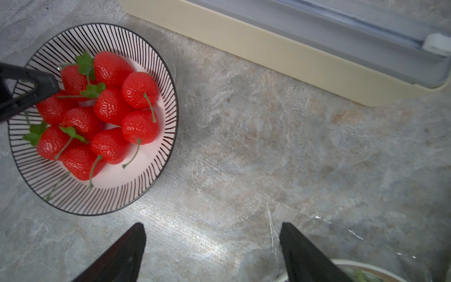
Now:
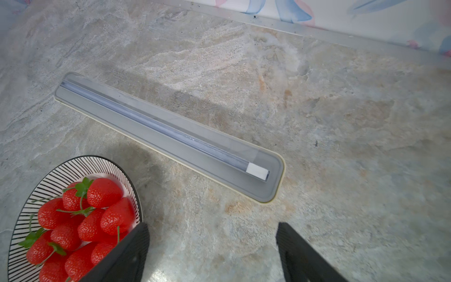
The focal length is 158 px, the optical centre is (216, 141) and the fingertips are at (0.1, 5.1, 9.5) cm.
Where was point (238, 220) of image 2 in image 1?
[348, 130]
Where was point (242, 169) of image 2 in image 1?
[413, 46]
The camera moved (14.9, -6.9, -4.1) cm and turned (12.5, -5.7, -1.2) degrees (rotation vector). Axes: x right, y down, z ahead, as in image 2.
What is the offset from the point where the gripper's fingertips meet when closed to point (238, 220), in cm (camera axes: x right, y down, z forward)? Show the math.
Match in image 1: (348, 130)
Lens distortion: small
Corrected for the turn = (348, 130) rotated by (-12.5, 5.7, 1.2) degrees = (379, 169)
Disparity in x = 379 - 238 = 141 px
Pixels from centre = 379 - 216 = 163 px
Depth = (focal length · move right - pixels from centre · move ahead) / disparity = (158 · 14.9 - 163 · (-4.1)) / 141 = (2354.2 - (-668.3)) / 141 = 3022.5 / 141 = 21.4 cm
Right of the camera ≈ 3.1 cm
Down from the camera ≈ 10.1 cm
Offset = (right, down, depth) - fingertips = (3.1, 10.1, 21.4) - (0.1, 5.1, 9.5) = (3.0, 5.0, 11.9) cm
Would closing now pinch that exact spot? no
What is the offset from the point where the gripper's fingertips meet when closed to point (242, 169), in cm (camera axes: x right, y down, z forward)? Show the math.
Match in image 1: (413, 46)
Lens distortion: small
Corrected for the turn = (413, 46) rotated by (-12.5, 5.7, 1.2) degrees = (436, 83)
Disparity in x = 436 - 242 = 194 px
Pixels from centre = 436 - 216 = 220 px
Depth = (focal length · move right - pixels from centre · move ahead) / disparity = (158 · 14.9 - 220 · (-4.1)) / 194 = (2354.2 - (-902)) / 194 = 3256.2 / 194 = 16.8 cm
Right of the camera ≈ 2.8 cm
Down from the camera ≈ 2.8 cm
Offset = (right, down, depth) - fingertips = (2.8, 2.8, 16.8) - (0.1, 5.1, 9.5) = (2.7, -2.3, 7.3) cm
Would closing now pinch that exact spot? no
